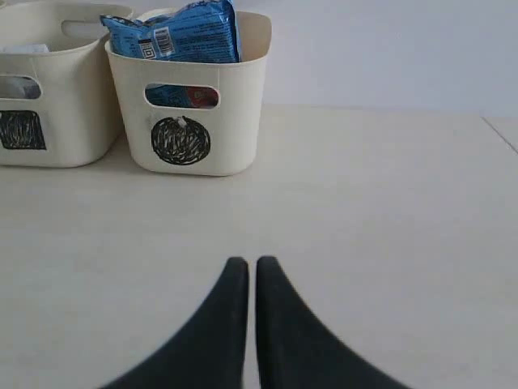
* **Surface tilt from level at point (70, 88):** 83°
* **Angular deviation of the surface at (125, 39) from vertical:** 12°
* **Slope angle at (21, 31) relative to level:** 85°
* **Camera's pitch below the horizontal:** 36°
